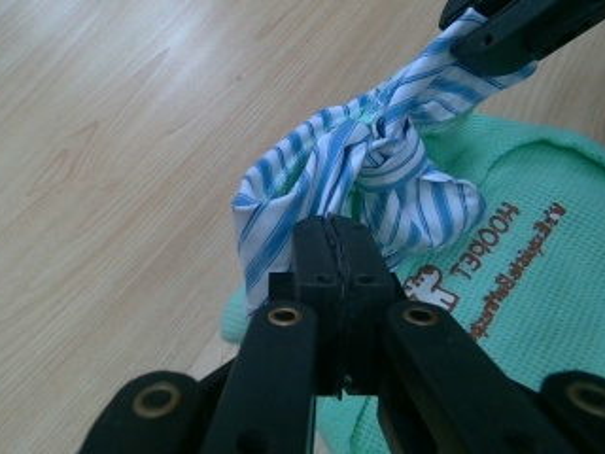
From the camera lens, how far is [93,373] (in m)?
0.189

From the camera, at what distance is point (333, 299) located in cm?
7.4

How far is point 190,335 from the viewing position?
19.2 cm

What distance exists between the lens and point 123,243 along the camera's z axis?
21.7 cm

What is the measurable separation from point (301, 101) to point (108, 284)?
0.491ft

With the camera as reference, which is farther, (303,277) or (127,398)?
(303,277)

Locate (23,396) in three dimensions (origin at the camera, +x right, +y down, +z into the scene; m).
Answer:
(-0.133, 0.081, 0.188)

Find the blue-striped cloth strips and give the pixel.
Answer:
(356, 178)

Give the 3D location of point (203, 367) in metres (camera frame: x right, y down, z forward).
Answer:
(-0.045, 0.064, 0.185)

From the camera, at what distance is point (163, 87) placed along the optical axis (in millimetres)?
263

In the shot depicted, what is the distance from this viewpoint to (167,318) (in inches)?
7.75

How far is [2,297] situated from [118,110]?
129mm

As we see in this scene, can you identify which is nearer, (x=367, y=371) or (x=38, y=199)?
(x=367, y=371)

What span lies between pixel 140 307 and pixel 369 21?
224mm

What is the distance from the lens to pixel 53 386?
0.188 m

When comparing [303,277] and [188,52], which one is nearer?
[303,277]

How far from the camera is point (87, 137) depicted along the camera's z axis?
25.2 cm
